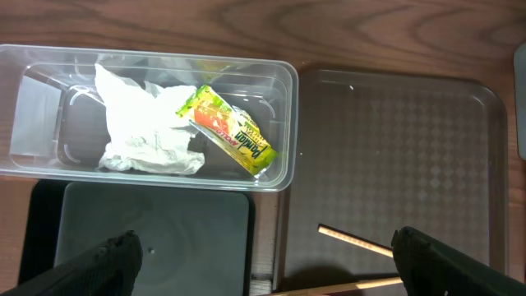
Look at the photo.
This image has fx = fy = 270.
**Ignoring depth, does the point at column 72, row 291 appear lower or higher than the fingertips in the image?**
Lower.

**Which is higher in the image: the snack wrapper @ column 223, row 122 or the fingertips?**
The snack wrapper @ column 223, row 122.

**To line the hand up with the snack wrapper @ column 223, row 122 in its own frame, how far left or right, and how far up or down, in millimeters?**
Left 53 mm, down 50 mm.

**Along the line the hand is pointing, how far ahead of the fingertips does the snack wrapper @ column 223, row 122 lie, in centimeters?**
25.7 cm.

